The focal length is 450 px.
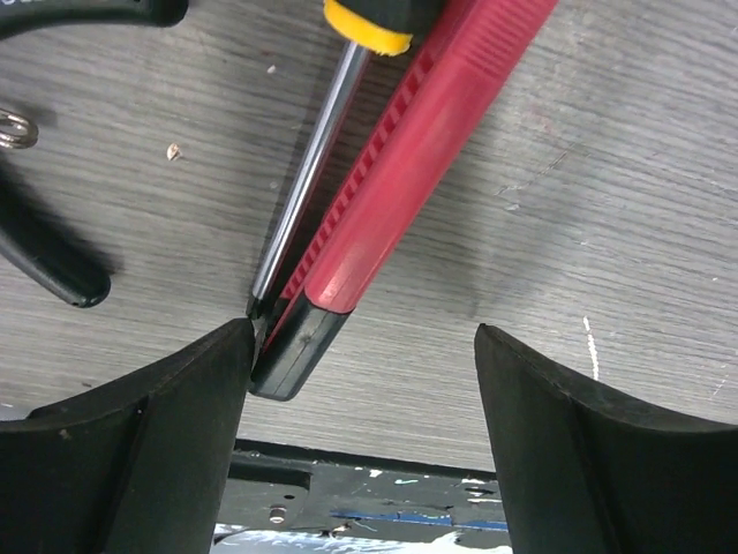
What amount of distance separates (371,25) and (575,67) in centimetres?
5.1

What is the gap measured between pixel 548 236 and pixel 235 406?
10.3 centimetres

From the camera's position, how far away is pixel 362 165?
103 mm

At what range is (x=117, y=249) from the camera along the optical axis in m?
0.14

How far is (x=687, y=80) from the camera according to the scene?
10.1cm

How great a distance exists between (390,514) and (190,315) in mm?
203

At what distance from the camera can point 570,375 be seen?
0.323ft

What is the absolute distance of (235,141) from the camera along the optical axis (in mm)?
111

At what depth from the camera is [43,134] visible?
0.11 m

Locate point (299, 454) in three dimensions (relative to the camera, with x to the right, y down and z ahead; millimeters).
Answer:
(-36, 91, 234)

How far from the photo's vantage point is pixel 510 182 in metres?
0.12

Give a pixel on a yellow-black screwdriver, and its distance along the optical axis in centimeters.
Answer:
(311,173), 11.3 centimeters

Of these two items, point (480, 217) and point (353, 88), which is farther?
point (480, 217)

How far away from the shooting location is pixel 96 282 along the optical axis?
0.13m

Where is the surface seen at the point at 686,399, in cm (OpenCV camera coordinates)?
(13.9, 5.3, 19.6)

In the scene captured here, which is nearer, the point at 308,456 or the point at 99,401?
the point at 99,401

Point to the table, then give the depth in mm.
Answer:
(600,208), 125 mm

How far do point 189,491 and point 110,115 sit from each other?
8.8cm

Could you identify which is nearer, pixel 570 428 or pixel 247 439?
pixel 570 428
